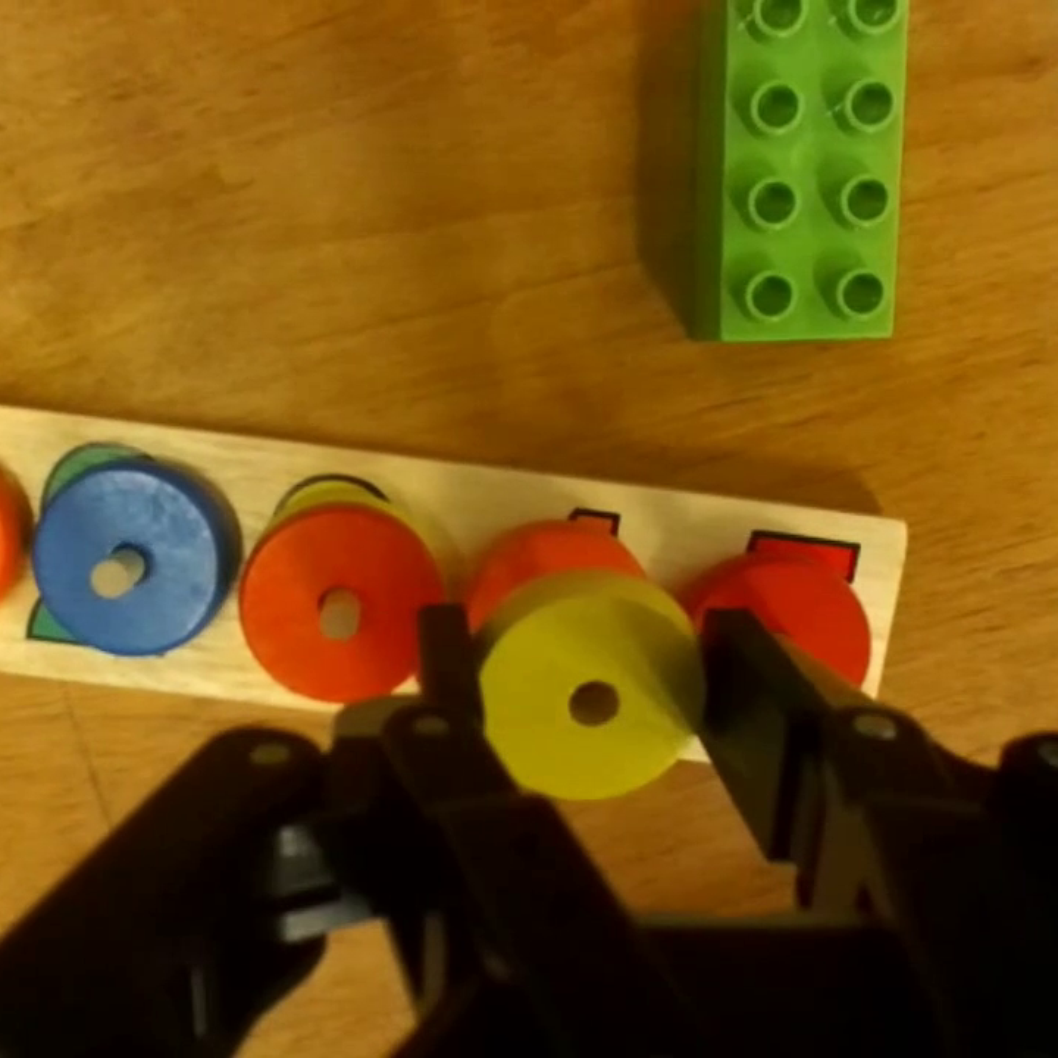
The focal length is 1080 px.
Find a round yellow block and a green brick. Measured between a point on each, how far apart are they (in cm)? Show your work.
Round yellow block: pixel (589, 666), depth ≈ 16.1 cm
Green brick: pixel (805, 56), depth ≈ 18.9 cm
Difference across the image ≈ 11.2 cm
Depth difference = 18.9 - 16.1 = 2.8 cm
Total distance = √(difference across the image² + depth difference²) = √(11.2² + 2.8²) = 11.5 cm
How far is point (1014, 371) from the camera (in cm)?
21.7
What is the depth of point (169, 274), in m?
0.216
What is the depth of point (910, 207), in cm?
21.2
